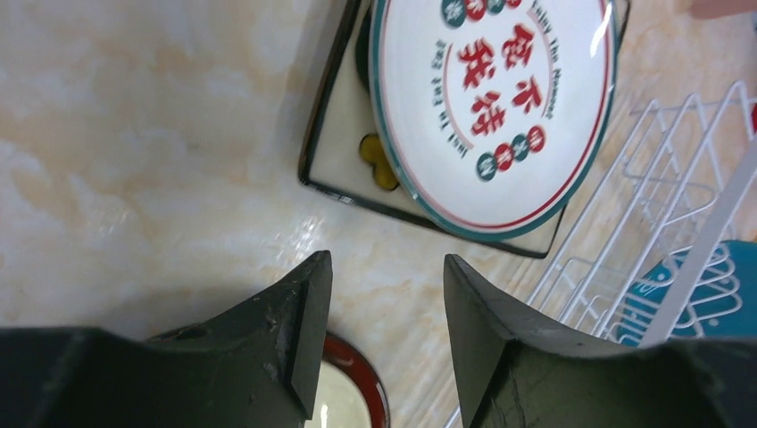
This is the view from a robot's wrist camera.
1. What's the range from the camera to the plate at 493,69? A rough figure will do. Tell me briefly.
Depth: 24 cm.
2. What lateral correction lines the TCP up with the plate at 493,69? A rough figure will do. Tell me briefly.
7 cm right, more or less.
